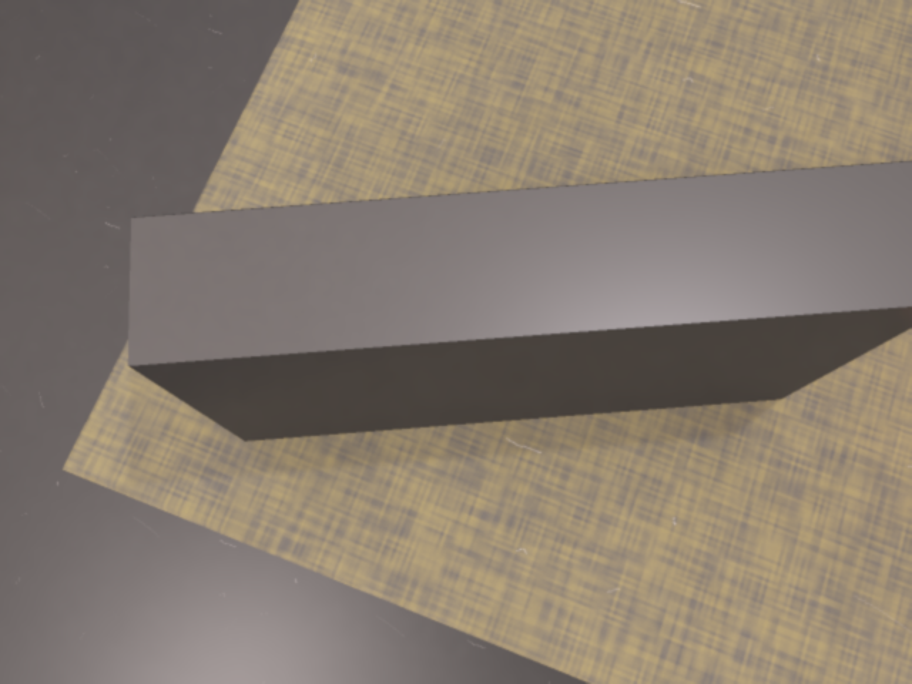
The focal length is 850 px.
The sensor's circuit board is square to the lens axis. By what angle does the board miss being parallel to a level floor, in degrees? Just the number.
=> 15
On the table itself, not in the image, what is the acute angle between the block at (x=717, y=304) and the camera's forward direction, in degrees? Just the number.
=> 85
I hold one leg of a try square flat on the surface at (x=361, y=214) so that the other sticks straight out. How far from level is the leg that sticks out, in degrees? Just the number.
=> 90
